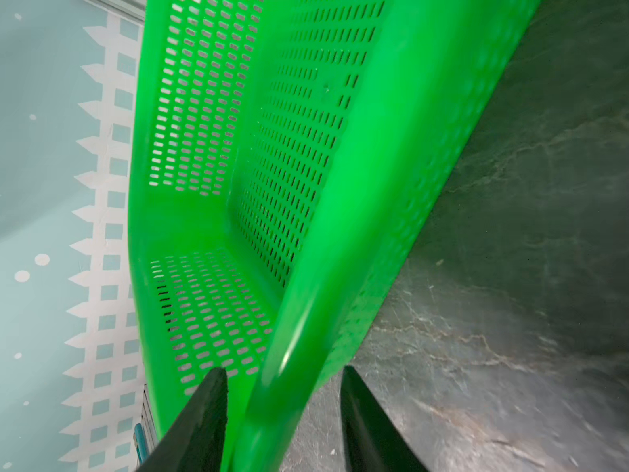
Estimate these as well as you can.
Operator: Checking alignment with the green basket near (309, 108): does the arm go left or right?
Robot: right
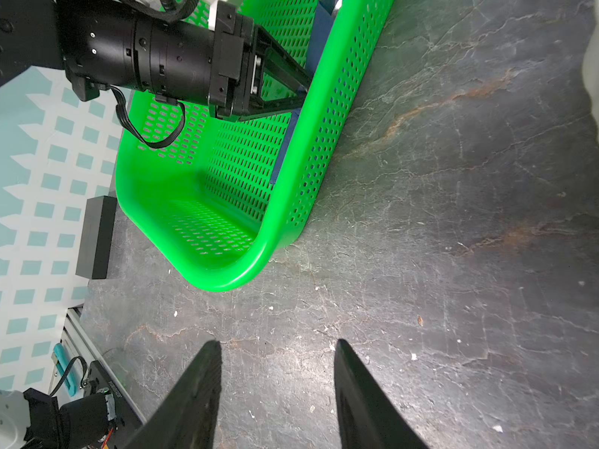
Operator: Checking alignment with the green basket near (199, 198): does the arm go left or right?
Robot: left
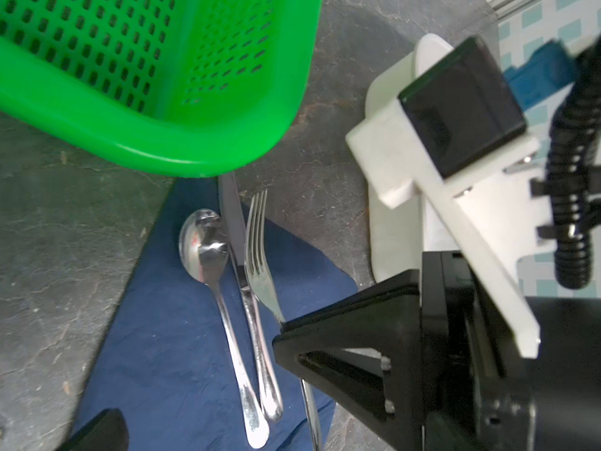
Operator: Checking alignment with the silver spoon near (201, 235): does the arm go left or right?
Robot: left
